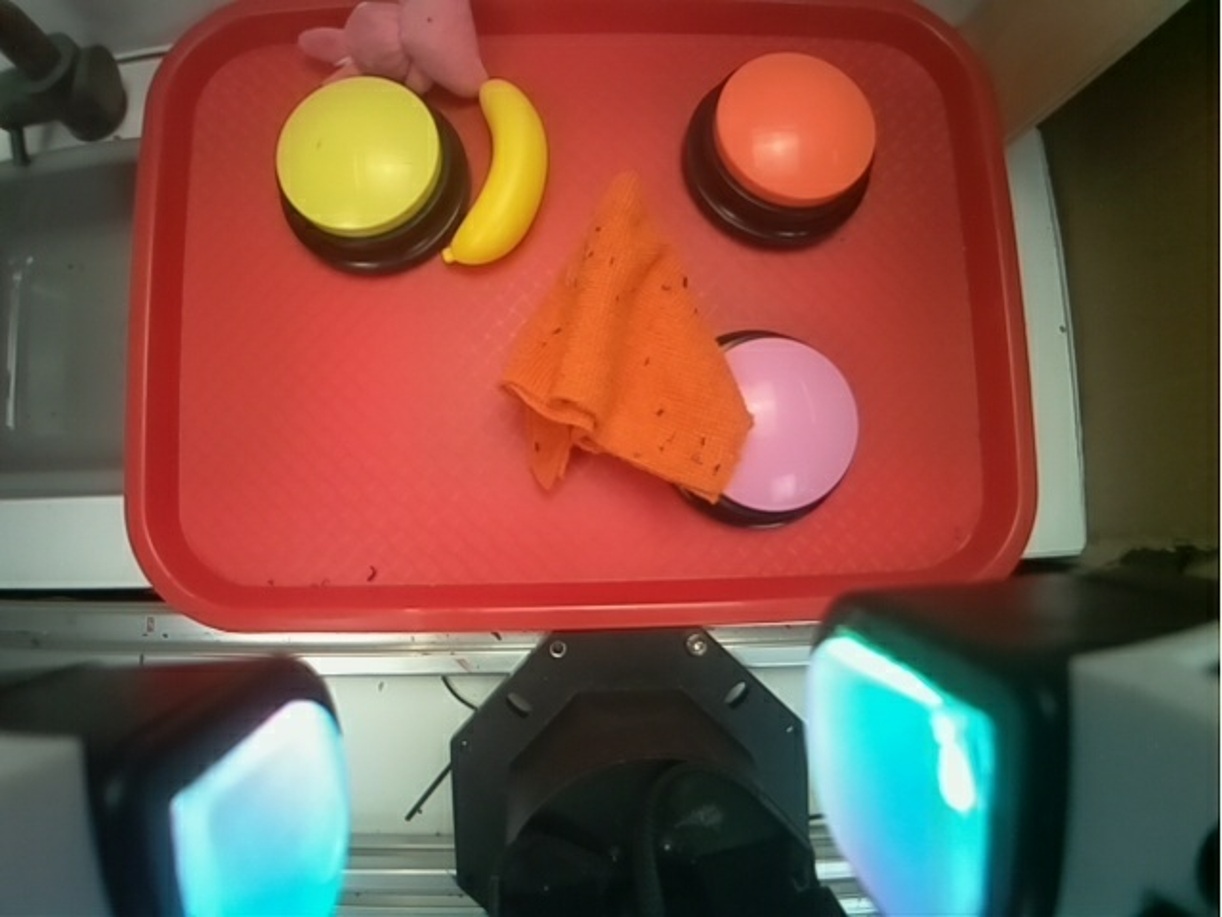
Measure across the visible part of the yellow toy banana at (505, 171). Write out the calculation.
True size ≈ 8.3 cm
Edge pixels: (484, 265), (523, 93)
Apparent size = √((523 - 484)² + (265 - 93)²) = 176 px
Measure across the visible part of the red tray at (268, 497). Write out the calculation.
True size ≈ 40.5 cm
Edge pixels: (130, 316), (1022, 316)
Apparent size = 1022 - 130 = 892 px
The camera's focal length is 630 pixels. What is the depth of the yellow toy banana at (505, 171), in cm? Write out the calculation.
Depth = focal length · true size / apparent size = 630 · 8.3 / 176 = 29.7 cm
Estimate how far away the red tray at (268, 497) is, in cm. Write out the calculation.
Depth = focal length · true size / apparent size = 630 · 40.5 / 892 = 28.6 cm
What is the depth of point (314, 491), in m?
0.286
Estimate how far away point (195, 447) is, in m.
0.287
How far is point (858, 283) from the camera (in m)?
0.291
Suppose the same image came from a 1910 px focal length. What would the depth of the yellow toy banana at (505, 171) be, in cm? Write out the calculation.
Depth = focal length · true size / apparent size = 1910 · 8.3 / 176 = 90.1 cm
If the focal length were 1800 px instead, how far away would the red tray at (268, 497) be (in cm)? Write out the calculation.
Depth = focal length · true size / apparent size = 1800 · 40.5 / 892 = 81.7 cm
